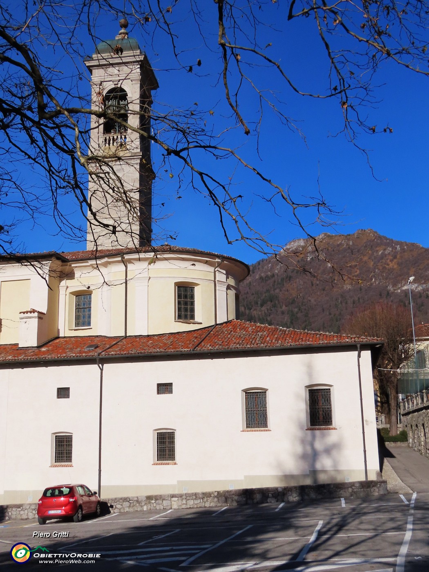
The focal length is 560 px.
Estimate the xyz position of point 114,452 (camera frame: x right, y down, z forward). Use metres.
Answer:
(-4.04, 6.75, 22.45)

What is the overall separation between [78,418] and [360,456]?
1145 cm

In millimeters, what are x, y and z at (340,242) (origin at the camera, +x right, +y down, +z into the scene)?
(1455, -496, 6387)

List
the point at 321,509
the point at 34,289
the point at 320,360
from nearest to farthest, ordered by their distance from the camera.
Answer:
the point at 321,509 < the point at 320,360 < the point at 34,289

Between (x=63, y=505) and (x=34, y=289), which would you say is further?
(x=34, y=289)

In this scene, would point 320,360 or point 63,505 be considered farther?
point 320,360

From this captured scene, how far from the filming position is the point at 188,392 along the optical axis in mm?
22656

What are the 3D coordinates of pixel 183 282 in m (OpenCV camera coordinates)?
(-1.49, -0.15, 26.48)

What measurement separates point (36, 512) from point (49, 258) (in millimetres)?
11305

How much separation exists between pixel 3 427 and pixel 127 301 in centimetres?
769

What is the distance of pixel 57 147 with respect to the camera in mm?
6699

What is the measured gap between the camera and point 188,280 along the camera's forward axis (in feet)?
87.2

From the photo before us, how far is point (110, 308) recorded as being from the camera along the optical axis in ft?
87.7

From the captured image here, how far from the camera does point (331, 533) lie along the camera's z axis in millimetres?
11656

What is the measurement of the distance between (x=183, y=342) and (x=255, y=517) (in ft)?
30.3

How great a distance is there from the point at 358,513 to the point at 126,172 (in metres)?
21.6

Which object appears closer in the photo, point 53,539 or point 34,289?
point 53,539

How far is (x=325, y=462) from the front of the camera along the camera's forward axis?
21.0 meters

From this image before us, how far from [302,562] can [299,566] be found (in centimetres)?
32

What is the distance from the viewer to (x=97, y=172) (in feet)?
22.9

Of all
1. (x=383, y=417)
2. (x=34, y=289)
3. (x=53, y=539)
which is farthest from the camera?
(x=383, y=417)

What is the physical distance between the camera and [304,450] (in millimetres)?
21266

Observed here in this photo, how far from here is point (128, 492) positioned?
21.9 m
